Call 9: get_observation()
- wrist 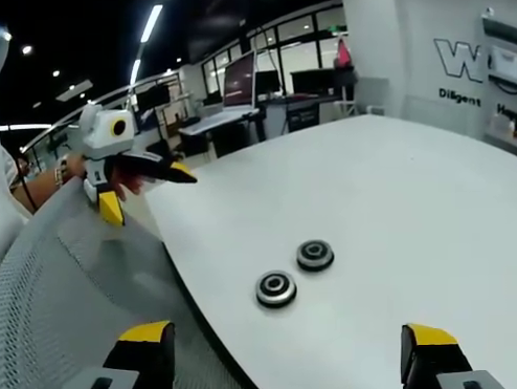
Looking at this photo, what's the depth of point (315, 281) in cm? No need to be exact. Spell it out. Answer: twenty-three centimetres
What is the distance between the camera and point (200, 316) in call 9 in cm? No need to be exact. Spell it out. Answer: twenty-two centimetres
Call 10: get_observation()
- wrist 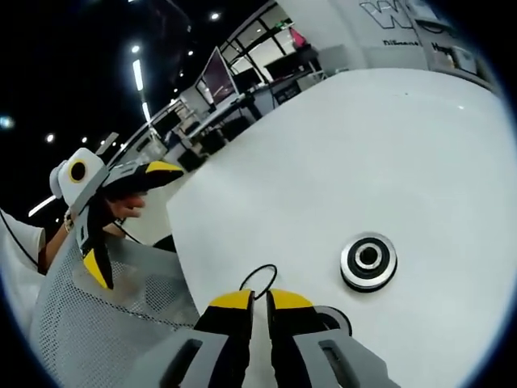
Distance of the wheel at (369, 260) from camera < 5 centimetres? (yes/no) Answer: no
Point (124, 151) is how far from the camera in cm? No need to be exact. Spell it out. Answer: three hundred eighty-six centimetres
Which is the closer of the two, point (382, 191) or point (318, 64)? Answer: point (382, 191)
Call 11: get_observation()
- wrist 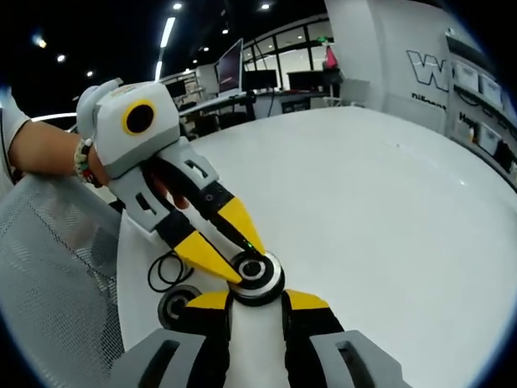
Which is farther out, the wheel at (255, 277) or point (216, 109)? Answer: point (216, 109)
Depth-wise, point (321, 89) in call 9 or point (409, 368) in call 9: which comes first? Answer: point (409, 368) in call 9
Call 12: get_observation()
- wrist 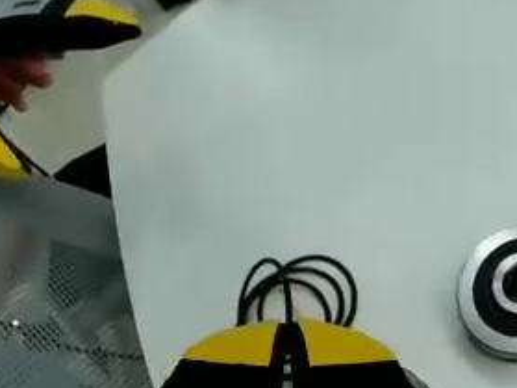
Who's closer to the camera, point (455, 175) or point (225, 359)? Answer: point (225, 359)
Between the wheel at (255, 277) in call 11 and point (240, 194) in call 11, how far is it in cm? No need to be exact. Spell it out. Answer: fourteen centimetres
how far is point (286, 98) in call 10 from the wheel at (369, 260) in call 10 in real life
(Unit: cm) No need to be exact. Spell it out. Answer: two hundred twenty-three centimetres
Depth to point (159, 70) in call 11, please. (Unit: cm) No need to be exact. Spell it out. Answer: three hundred fifty-three centimetres
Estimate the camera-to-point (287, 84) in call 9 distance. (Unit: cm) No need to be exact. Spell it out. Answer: three hundred eighty-four centimetres
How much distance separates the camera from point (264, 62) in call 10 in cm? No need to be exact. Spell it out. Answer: two hundred eighty centimetres
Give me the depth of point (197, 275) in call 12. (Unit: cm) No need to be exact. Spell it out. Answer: nineteen centimetres
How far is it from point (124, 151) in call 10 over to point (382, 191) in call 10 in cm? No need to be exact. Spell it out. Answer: five hundred ninety-five centimetres
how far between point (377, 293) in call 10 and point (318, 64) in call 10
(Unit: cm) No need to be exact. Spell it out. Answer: two hundred sixty-one centimetres
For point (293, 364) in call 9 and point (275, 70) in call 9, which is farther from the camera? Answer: point (275, 70) in call 9
